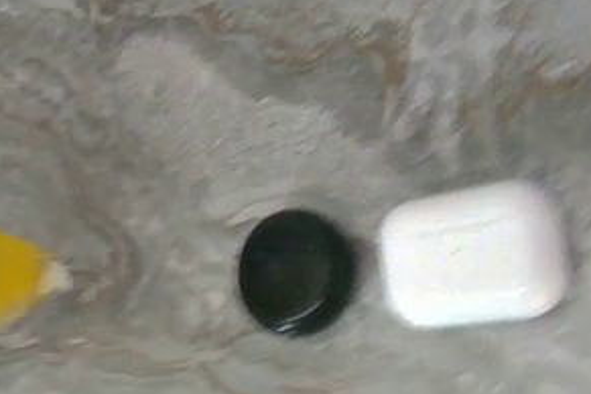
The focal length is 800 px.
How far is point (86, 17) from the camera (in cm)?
44.7
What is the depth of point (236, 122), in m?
0.357
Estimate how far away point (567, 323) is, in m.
0.250
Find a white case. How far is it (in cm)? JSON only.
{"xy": [478, 252], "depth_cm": 25.2}
